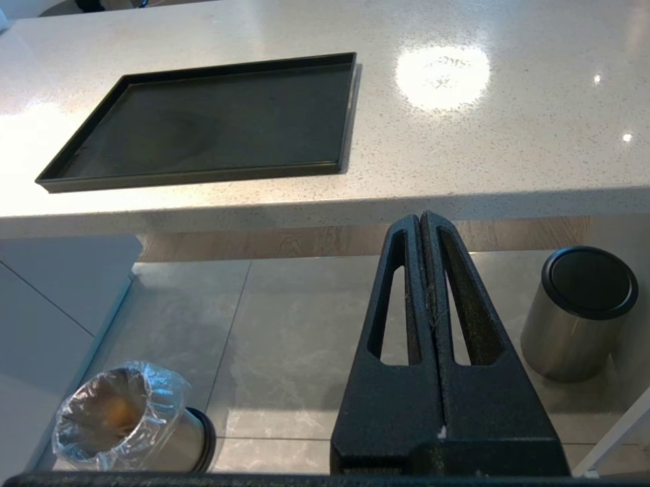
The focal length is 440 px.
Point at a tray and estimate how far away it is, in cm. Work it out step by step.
Location: (231, 122)
Edges: (71, 137), (348, 112)
Size in the image = √((348 − 71)² + (137 − 112)²) = 278 px
Physical size ≈ 36.0 cm
Depth = focal length × physical size ÷ size in the image = 440 × 36.0 ÷ 278 = 57.0 cm
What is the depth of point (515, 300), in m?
1.277
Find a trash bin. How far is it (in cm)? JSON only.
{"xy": [587, 289], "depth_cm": 94.7}
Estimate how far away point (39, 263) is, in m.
1.058
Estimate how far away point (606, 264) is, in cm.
98.1
